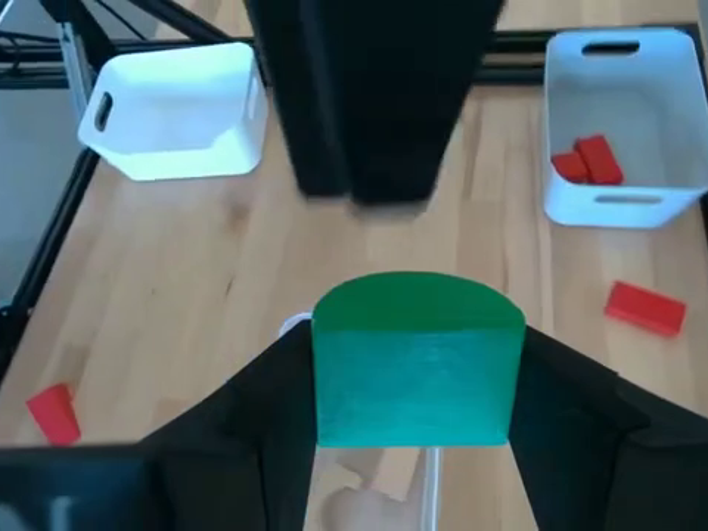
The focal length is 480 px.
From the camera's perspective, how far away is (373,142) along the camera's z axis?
0.07m

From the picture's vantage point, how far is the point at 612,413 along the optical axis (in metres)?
0.06

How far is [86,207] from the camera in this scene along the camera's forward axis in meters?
0.61

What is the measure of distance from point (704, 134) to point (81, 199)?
0.69 m

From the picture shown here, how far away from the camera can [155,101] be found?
63.4 cm

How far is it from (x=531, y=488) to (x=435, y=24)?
0.261 ft

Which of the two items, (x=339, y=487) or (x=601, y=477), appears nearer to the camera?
(x=601, y=477)

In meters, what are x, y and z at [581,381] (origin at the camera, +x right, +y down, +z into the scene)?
(0.035, 0.018, 0.073)

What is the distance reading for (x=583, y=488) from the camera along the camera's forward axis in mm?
70

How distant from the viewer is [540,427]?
3.25 inches

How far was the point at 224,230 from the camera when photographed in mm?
558

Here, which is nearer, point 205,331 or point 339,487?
point 339,487

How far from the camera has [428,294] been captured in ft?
0.32

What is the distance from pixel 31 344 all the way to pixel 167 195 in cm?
22.4

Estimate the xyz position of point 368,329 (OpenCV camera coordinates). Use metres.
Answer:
(0.003, 0.012, 0.089)

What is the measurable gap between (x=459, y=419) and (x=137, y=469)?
7.4cm

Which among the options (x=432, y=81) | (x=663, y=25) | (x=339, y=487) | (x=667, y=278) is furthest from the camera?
(x=663, y=25)

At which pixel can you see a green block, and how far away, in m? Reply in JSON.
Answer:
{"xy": [410, 362], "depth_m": 0.091}
